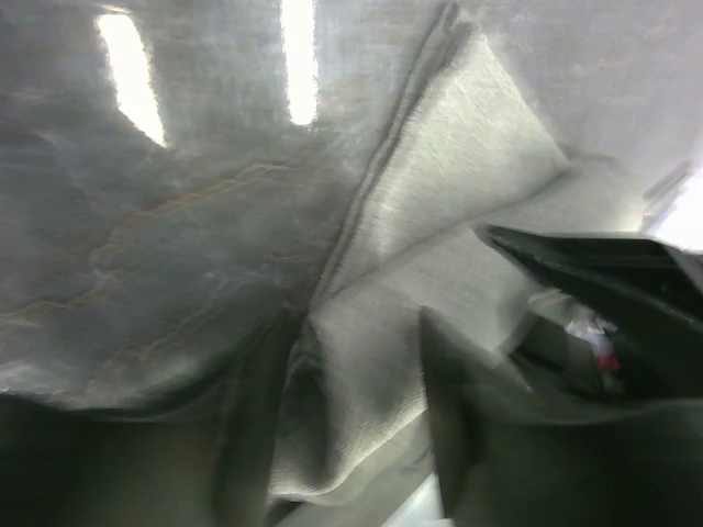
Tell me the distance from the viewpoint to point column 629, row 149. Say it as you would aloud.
three hundred sixty-six millimetres
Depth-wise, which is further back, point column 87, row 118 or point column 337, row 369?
point column 337, row 369
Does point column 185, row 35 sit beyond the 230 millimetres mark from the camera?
no
